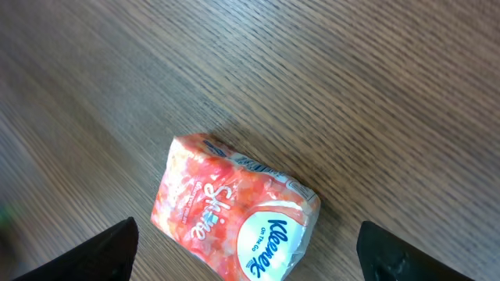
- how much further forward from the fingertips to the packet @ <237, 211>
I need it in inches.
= 0.7
